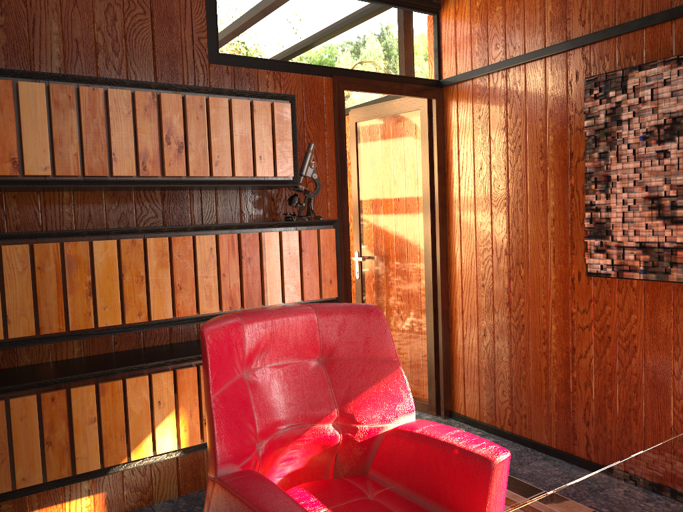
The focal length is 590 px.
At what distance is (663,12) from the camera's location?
7.60 feet

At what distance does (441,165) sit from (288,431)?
2.14 meters

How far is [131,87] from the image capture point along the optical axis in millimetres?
2179

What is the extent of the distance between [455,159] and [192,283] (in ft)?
5.70

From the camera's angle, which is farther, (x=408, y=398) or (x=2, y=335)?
(x=2, y=335)

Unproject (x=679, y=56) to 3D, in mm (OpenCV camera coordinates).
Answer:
(1282, -756, 2240)

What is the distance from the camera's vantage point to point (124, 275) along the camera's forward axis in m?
2.16

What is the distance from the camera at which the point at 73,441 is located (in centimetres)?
211

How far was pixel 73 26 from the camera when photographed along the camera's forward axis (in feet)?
7.64

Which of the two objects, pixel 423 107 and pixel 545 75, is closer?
pixel 545 75

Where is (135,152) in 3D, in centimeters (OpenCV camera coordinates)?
(-76, -38, 219)

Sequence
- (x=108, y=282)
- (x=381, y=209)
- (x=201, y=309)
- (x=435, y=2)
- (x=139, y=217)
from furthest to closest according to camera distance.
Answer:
(x=381, y=209), (x=435, y=2), (x=139, y=217), (x=201, y=309), (x=108, y=282)

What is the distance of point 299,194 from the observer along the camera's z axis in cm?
291

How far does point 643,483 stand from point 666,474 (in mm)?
79

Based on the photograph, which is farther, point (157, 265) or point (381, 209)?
point (381, 209)

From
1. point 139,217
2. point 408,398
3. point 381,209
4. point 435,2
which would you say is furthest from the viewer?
point 381,209

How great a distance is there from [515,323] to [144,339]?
1.82 metres

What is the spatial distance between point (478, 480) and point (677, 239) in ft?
4.77

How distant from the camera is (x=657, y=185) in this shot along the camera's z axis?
234cm

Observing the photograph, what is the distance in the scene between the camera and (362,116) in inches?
150

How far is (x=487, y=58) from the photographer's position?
3100 millimetres

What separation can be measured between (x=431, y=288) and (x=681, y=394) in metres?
1.45

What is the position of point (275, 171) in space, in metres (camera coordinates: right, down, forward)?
(-0.28, -0.36, 2.49)
